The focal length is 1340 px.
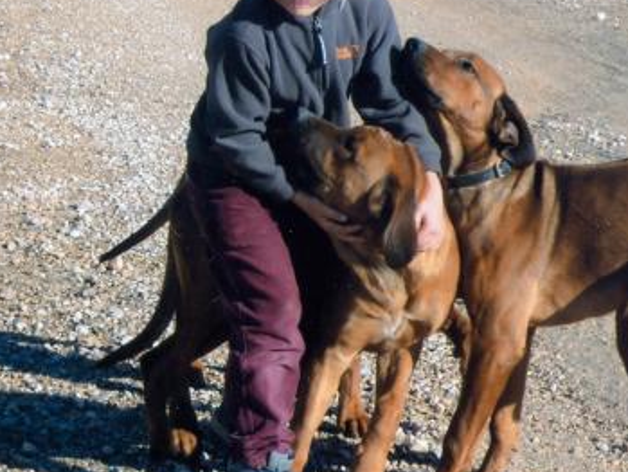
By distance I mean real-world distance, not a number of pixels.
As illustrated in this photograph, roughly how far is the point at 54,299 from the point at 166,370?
1608 mm

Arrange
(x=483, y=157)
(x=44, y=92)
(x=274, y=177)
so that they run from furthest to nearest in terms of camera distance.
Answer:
(x=44, y=92), (x=483, y=157), (x=274, y=177)

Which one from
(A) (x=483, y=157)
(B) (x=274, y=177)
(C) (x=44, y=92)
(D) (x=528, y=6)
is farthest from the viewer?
(D) (x=528, y=6)

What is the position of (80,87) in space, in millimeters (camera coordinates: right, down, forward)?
(-1797, -1141, 10324)

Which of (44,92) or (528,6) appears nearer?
(44,92)

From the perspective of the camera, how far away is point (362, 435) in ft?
16.2

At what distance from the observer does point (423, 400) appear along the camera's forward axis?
5.39 m

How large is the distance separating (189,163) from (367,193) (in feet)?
1.96

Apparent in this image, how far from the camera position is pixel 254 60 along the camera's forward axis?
3966mm

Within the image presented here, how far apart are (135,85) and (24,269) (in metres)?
4.69

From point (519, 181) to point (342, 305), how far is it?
0.95 m

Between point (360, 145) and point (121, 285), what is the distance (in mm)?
2473

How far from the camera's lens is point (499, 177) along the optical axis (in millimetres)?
4772

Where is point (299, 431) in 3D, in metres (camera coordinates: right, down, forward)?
(-0.05, 0.63, 4.32)

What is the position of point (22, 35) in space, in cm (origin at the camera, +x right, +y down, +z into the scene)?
(-259, -178, 1196)

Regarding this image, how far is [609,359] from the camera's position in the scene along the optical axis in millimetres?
5920

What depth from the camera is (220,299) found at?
435 centimetres

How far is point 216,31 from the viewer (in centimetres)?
406

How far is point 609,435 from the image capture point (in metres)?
5.18

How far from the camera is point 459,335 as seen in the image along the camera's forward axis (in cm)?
489

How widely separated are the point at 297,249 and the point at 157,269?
235 centimetres

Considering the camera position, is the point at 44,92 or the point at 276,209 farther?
the point at 44,92
